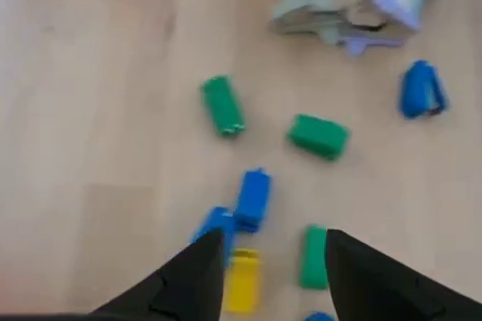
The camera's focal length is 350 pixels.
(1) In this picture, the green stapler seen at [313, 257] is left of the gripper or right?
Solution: right
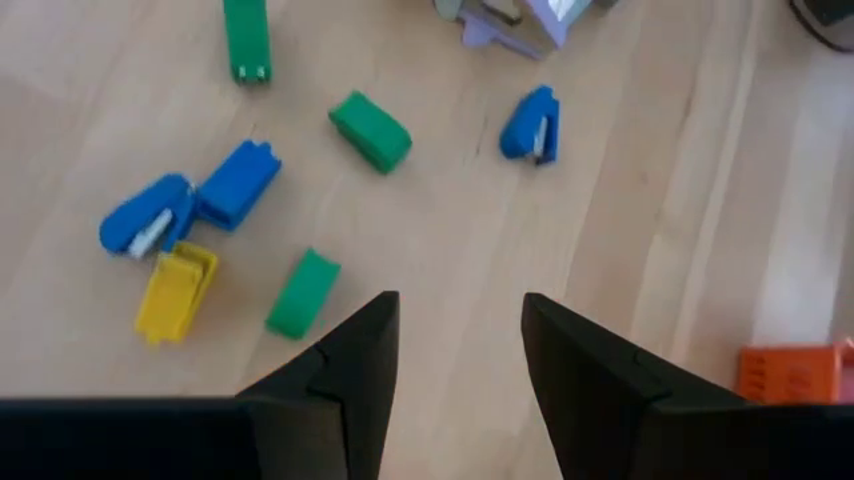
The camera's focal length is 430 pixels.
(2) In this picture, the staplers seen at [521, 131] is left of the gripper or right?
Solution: right
